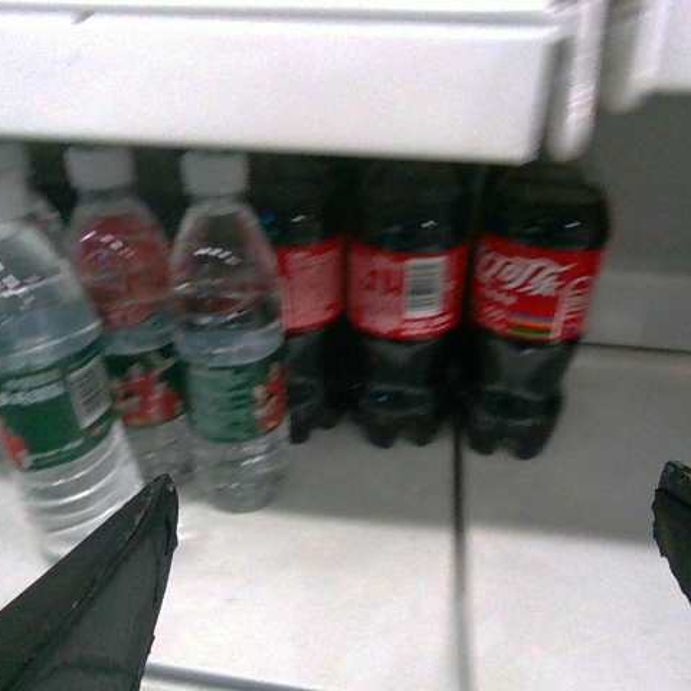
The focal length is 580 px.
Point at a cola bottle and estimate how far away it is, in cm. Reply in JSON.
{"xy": [543, 238], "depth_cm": 33.0}
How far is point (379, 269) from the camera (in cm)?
35.3
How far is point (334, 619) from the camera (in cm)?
31.4
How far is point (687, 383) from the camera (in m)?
0.497
